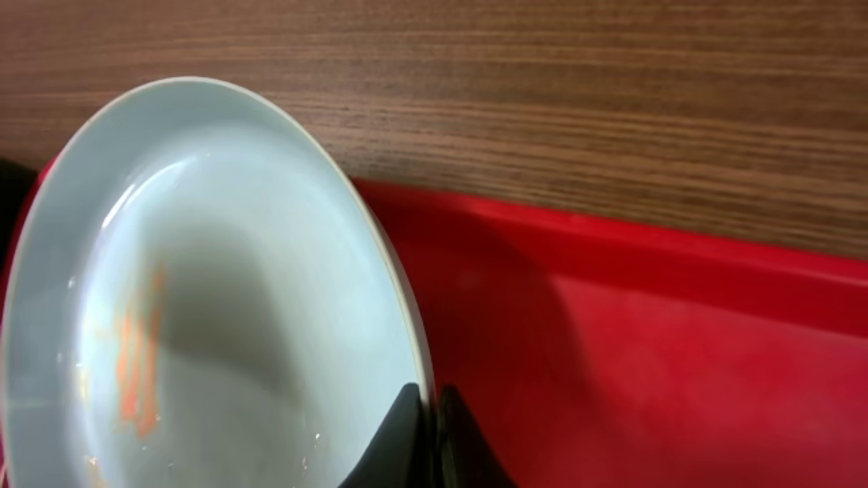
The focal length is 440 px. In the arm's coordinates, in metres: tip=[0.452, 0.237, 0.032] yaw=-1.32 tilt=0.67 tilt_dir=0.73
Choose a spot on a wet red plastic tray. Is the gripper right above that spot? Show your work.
Wet red plastic tray: at (648, 350)
Going straight down, the gripper lands at: (472, 379)
Error right in the image ~ 0.047 m
Error up in the image ~ 0.010 m
Image right, in the arm's axes = (cos(yaw), sin(yaw)) = (cos(-1.32), sin(-1.32)) = (0.248, -0.969)
Image up, in the arm's axes = (-sin(yaw), cos(yaw)) = (0.969, 0.248)
Move = error right * image right + error up * image up = 0.047 * (0.248, -0.969) + 0.010 * (0.969, 0.248) = (0.021, -0.043) m
Target = tip + move = (0.452, 0.237) + (0.021, -0.043) = (0.473, 0.194) m
Distance to move = sqrt(0.021**2 + (-0.043)**2) = 0.048 m
Lined up (within 0.02 m)? 0.048 >= 0.02, so no
